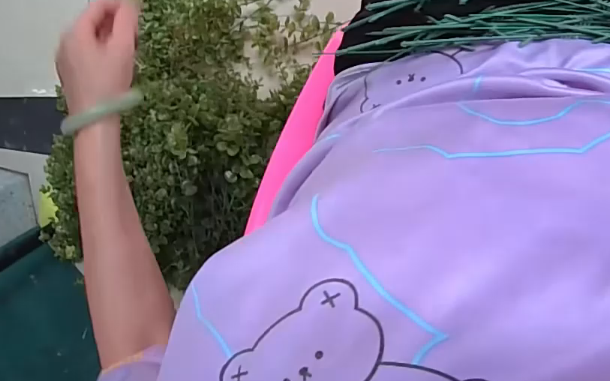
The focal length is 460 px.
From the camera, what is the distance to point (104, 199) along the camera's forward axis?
0.32 m

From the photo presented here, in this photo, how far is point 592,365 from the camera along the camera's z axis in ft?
0.39

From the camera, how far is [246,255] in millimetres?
185

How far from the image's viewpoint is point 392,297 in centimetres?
14.9

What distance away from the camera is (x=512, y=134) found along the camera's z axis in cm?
18.3

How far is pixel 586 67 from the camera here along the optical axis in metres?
0.20

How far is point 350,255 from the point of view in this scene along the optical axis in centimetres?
16.4

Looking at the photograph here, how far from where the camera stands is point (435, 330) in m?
0.14

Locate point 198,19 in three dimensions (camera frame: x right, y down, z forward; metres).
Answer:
(-0.195, -0.276, 0.731)

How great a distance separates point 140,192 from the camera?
0.80 metres
